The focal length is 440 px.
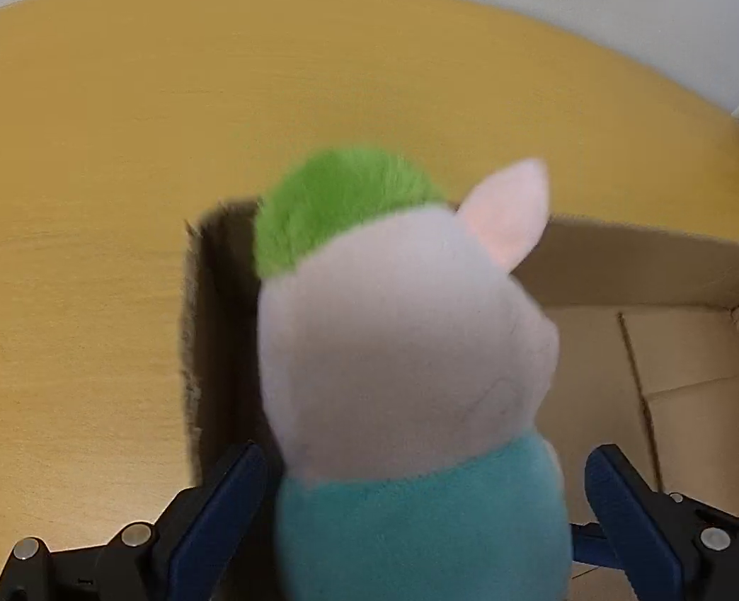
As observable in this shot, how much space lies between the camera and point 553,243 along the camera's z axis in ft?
0.63

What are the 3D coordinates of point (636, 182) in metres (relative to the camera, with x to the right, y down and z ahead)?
(0.252, -0.117, 0.350)

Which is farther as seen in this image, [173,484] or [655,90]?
[655,90]

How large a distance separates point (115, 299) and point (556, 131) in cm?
36.3

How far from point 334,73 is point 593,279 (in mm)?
240

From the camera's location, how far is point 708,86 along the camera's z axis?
562 mm

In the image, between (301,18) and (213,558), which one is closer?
(213,558)

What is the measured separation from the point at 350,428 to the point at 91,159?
0.24 metres

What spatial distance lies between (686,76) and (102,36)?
86.0cm

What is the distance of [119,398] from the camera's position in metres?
0.17

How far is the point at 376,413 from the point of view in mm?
113

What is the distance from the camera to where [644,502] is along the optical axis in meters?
0.07

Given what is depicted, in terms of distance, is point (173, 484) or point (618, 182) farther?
point (618, 182)

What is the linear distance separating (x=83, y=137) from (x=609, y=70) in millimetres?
592

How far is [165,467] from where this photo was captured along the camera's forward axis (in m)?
0.17

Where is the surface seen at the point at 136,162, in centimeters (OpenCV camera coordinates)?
(-14.5, -8.5, 23.0)

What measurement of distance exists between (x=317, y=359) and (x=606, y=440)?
0.19m

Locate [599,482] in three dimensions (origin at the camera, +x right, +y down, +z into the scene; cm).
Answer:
(5.7, 4.5, 9.1)

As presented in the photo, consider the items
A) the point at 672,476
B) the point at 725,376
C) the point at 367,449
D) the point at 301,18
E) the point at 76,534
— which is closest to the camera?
the point at 367,449

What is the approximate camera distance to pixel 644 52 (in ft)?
1.69

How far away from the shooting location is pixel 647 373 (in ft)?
0.80

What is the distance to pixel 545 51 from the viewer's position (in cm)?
42.3

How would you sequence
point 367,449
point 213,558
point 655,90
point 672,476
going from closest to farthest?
point 213,558, point 367,449, point 672,476, point 655,90
